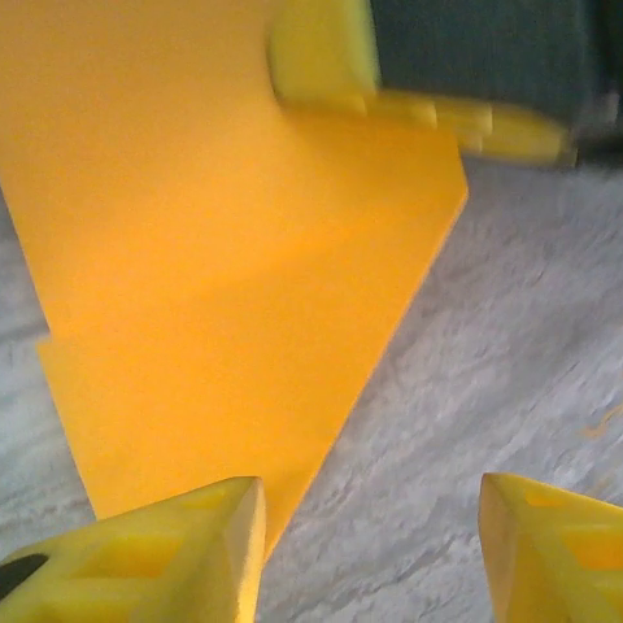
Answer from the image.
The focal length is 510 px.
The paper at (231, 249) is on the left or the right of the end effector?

left

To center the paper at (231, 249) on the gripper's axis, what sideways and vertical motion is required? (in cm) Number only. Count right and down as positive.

[-3.4, -3.2]

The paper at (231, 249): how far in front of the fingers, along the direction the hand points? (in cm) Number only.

4.9

